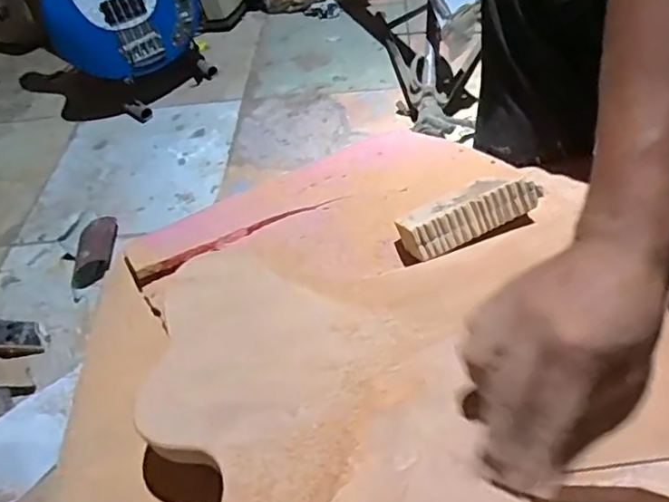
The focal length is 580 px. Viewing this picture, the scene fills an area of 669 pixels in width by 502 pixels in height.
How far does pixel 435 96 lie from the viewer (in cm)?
113.6

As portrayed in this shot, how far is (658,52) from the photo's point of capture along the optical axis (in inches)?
12.86

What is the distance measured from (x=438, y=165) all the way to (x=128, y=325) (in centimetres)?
32.1

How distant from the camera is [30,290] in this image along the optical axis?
109.3 centimetres

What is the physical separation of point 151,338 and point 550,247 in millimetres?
330

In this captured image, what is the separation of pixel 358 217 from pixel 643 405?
0.911 ft

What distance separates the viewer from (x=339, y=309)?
0.426 meters

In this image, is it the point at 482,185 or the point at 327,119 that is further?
the point at 327,119

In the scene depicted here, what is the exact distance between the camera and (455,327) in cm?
40.2

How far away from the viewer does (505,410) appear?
327 mm

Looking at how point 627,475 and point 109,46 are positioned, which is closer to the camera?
point 627,475

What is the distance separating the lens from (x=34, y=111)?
56.77 inches

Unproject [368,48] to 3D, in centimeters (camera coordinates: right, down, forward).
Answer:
(8.5, -50.7, 140.0)

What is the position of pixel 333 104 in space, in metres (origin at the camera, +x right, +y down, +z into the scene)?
(-0.002, -0.331, 1.281)

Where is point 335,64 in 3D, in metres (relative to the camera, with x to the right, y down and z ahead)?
(0.004, -0.458, 1.385)

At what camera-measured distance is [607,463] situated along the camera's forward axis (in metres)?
0.336

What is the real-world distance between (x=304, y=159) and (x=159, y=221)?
12.10 inches

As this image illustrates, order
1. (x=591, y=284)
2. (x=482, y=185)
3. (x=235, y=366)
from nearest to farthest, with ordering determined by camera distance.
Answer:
(x=591, y=284)
(x=235, y=366)
(x=482, y=185)

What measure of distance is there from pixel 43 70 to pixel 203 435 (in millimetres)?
1490

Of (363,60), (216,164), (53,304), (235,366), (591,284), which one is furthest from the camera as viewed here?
(363,60)

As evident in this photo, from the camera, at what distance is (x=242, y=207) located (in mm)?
579

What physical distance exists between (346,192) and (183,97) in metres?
0.954

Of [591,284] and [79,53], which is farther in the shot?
[79,53]
